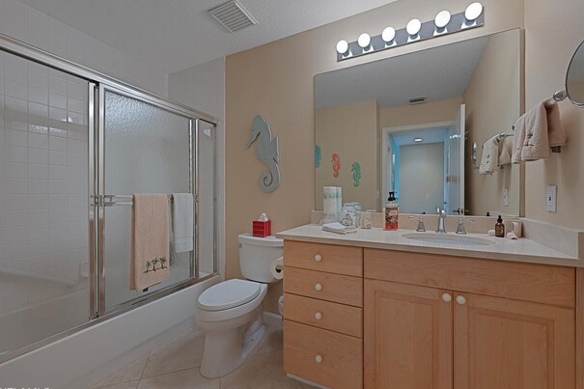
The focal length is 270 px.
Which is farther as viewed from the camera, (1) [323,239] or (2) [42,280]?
(2) [42,280]

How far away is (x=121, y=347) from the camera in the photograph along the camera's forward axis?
1592 mm

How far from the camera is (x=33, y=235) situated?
1815mm

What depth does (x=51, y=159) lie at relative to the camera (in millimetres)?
1894

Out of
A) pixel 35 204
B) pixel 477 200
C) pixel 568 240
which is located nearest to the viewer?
pixel 568 240

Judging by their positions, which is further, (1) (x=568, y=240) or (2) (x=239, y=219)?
(2) (x=239, y=219)

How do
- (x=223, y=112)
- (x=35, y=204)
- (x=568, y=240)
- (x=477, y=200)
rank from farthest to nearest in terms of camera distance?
(x=223, y=112) → (x=35, y=204) → (x=477, y=200) → (x=568, y=240)

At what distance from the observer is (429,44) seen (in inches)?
65.1

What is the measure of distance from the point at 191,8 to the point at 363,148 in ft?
4.89

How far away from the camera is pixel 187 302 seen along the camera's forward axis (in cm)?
207

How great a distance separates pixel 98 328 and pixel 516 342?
201 cm

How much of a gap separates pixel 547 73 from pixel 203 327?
7.06 feet

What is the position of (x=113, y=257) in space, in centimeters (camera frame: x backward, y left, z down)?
(-172, 115, 41)

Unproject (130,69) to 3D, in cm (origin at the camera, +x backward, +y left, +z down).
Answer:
(-244, 146, -113)

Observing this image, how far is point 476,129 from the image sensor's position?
1525mm

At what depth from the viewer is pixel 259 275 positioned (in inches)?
78.6

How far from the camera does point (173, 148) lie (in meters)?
2.19

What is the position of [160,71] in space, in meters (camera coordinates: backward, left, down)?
(-2.70, 1.32, -1.23)

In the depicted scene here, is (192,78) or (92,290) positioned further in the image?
(192,78)

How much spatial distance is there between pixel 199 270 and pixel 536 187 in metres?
2.31

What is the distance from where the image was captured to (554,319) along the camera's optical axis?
0.94 meters

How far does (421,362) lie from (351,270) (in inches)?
18.8

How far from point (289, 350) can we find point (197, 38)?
2333mm
